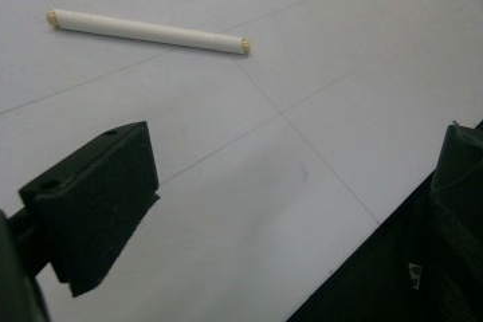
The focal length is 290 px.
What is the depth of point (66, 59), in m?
0.203
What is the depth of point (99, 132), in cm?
18.5
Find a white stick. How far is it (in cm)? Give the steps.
Location: (149, 31)
Edges: (47, 17), (250, 46)
Size in the image = √((250 - 47)² + (46 - 17)²) = 205 px
True size ≈ 14.6 cm
Depth = focal length × true size / size in the image = 290 × 14.6 / 205 = 20.7 cm
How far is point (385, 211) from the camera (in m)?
0.205
